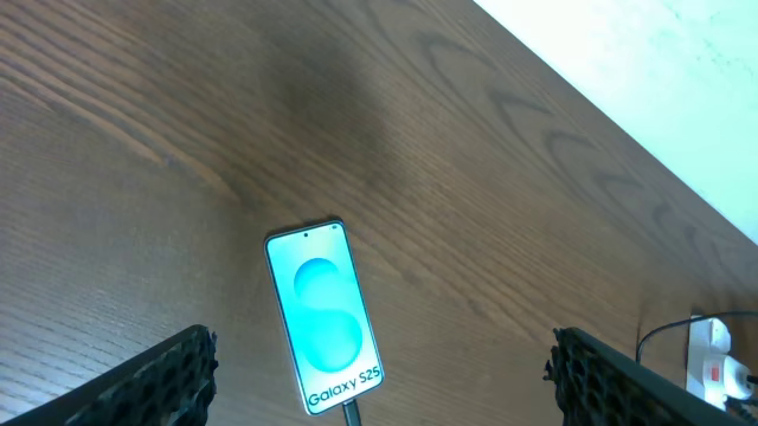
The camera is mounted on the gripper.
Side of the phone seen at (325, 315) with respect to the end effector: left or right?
left

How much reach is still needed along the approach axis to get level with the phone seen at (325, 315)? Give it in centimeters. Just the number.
17.6

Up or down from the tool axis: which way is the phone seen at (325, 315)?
down

